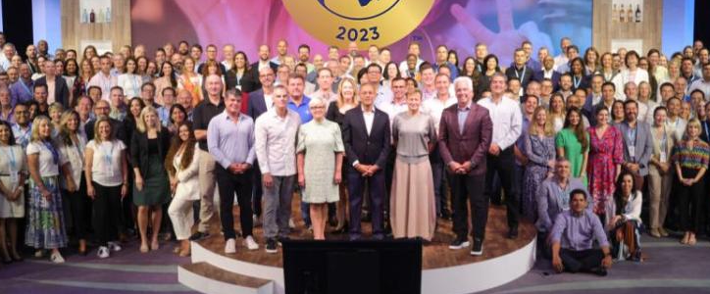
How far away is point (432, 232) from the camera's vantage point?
7801 mm

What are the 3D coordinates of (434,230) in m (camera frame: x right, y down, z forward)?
(0.74, 0.77, 8.22)

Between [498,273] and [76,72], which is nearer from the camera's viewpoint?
[498,273]

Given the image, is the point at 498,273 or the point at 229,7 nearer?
the point at 498,273

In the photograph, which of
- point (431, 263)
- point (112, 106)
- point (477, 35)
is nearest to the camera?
point (431, 263)

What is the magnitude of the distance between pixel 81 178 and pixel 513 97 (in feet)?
14.0

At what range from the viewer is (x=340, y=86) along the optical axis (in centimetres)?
772

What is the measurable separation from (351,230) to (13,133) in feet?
10.7

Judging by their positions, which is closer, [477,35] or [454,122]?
[454,122]

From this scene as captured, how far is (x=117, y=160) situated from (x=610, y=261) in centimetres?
456

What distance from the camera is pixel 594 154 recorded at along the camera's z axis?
27.2ft

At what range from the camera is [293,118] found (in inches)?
297

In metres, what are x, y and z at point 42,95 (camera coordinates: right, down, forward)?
(-3.12, -0.52, 8.98)

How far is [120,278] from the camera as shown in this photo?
7.76 m

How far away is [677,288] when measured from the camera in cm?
726

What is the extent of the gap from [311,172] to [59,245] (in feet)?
8.64

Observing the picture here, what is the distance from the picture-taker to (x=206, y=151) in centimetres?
829

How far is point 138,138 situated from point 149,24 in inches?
206

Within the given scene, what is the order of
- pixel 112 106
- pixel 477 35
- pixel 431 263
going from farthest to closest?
pixel 477 35, pixel 112 106, pixel 431 263

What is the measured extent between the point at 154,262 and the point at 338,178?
2.04 m

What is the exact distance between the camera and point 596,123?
8557mm

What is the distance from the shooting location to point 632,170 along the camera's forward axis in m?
8.58

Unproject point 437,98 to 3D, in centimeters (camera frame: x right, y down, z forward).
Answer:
(79, -46, 841)
